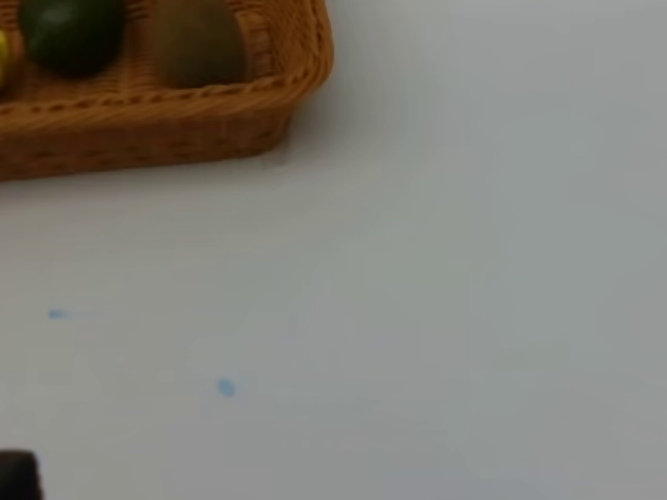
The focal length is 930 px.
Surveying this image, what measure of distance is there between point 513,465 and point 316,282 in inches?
5.61

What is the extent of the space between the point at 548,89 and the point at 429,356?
230 millimetres

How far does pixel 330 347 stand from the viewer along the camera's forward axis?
465 millimetres

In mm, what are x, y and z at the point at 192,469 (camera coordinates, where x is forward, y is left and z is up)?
(422, 63, -98)

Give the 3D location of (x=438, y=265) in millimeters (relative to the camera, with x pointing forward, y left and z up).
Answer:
(500, -57, -8)

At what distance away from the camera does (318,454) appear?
0.425 meters

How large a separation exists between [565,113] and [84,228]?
0.299 metres

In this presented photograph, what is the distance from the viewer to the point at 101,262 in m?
0.510

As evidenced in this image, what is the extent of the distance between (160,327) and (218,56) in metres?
0.163

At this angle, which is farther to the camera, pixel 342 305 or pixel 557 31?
pixel 557 31

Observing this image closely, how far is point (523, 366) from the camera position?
454 mm

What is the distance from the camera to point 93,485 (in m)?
0.419

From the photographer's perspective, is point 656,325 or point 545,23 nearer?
point 656,325

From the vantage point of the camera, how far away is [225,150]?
0.552m

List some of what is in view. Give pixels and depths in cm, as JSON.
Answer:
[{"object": "orange basket", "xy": [302, 14], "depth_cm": 55.2}]

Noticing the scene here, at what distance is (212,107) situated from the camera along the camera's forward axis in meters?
0.492

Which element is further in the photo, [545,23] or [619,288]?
[545,23]

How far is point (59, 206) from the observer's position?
54.0cm
